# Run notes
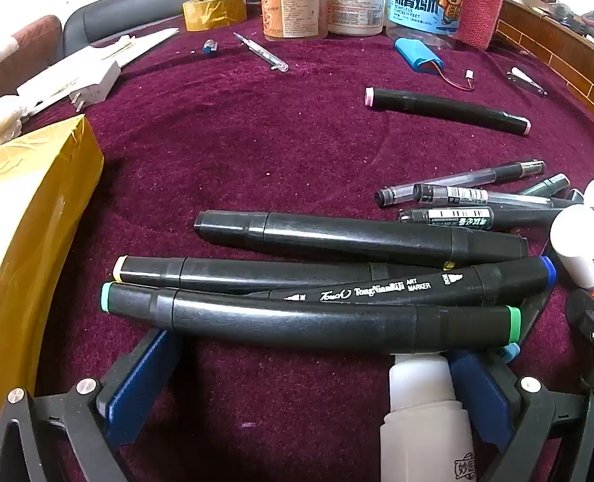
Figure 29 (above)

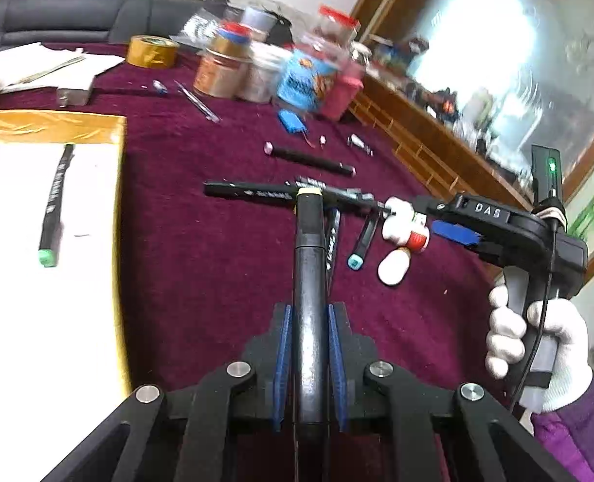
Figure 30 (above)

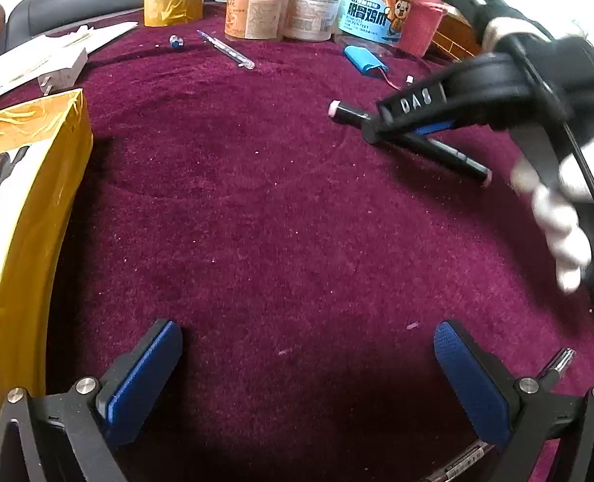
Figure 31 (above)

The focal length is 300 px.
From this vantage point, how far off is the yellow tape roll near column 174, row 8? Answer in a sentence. I'd estimate 33.6 cm.
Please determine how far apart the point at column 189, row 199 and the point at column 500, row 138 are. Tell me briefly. 35.0 cm
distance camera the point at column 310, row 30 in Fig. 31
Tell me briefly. 34.0 cm or so.
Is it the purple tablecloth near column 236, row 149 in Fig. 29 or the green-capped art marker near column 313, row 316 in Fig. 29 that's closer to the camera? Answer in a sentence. That's the green-capped art marker.
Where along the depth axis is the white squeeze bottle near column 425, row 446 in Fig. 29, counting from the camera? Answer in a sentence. It's about 6.4 cm away.
